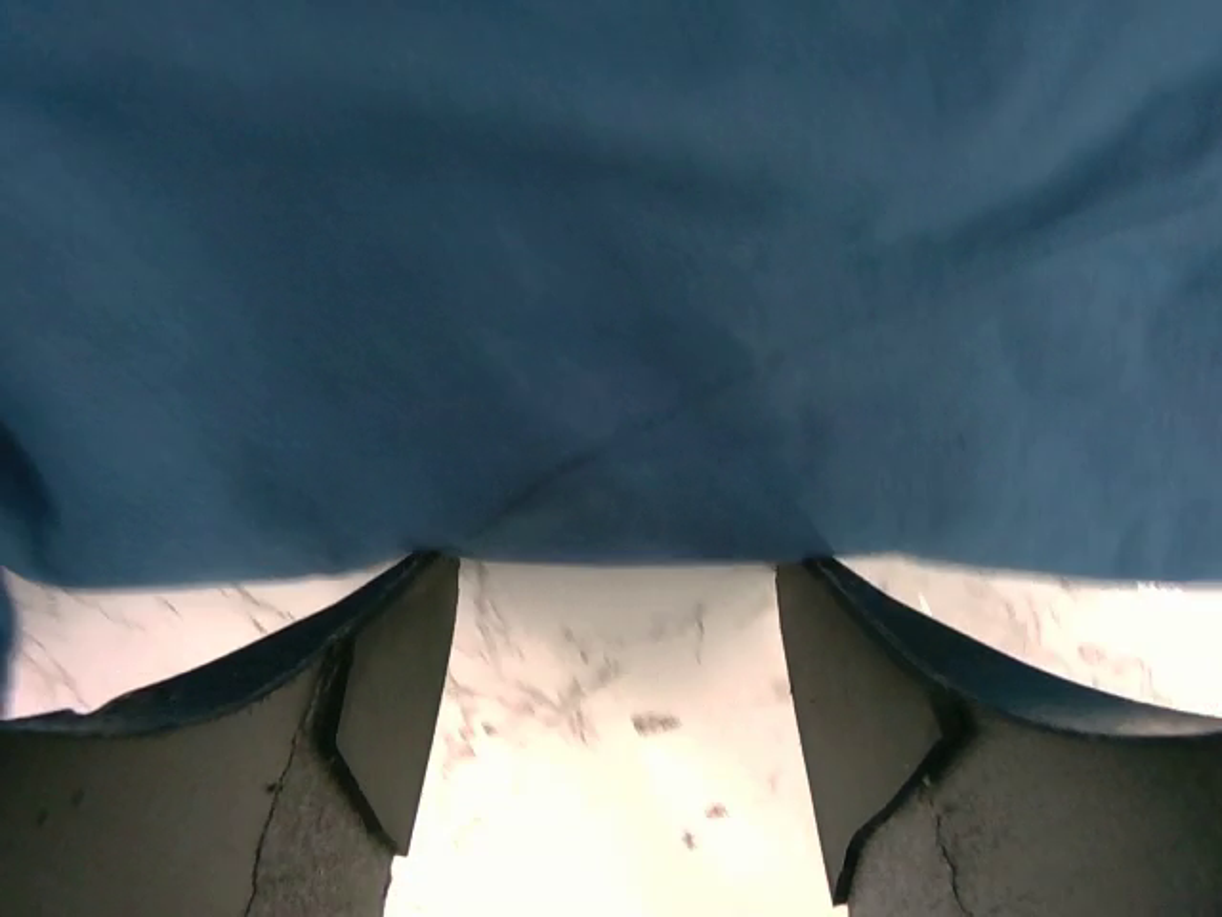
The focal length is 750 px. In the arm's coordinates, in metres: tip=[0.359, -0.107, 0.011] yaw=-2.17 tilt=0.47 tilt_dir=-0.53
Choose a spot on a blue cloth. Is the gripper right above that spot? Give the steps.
Blue cloth: at (655, 281)
Going straight down, the gripper lands at: (613, 554)
Offset right in the picture ≈ 0.008 m
Offset up in the picture ≈ 0.054 m
Picture right, in the arm's axes = (cos(yaw), sin(yaw)) = (cos(-2.17), sin(-2.17)) = (-0.564, -0.826)
Picture up, in the arm's axes = (-sin(yaw), cos(yaw)) = (0.826, -0.564)
Move = offset right × picture right + offset up × picture up = 0.008 × (-0.564, -0.826) + 0.054 × (0.826, -0.564) = (0.040, -0.037) m
Goal = tip + move = (0.359, -0.107) + (0.040, -0.037) = (0.399, -0.144) m
Length of the move = √(0.040² + (-0.037)²) = 0.054 m
Lined up (within 0.02 m)? 0.054 ≥ 0.02, so no
